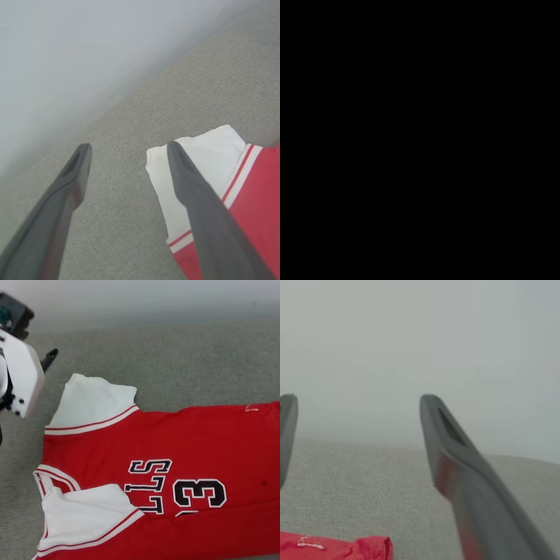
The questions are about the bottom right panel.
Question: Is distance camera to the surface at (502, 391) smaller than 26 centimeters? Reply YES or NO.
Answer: NO.

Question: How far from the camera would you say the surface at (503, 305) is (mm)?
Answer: 568 millimeters.

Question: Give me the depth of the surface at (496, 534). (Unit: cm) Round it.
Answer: 7 centimeters.

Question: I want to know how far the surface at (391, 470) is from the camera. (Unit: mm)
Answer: 425 millimeters.

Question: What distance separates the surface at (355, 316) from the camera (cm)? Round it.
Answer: 55 centimeters.

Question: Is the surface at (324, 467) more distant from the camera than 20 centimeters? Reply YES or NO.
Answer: YES.

